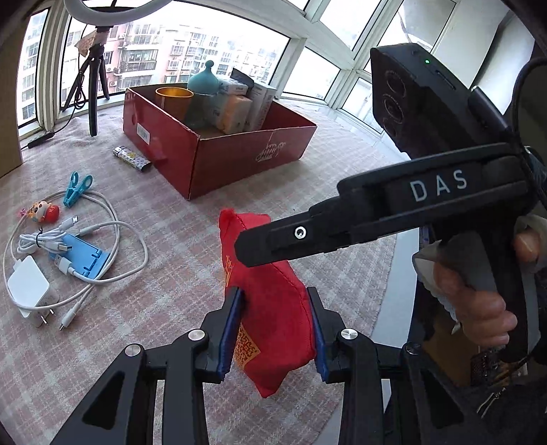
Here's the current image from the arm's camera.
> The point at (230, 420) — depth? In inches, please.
4.6 in
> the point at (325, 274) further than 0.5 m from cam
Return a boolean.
false
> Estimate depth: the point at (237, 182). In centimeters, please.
33.2 cm
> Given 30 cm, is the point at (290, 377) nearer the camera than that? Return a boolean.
true
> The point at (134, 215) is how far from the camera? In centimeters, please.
21.9 cm
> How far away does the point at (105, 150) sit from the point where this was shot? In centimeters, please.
27.2 cm
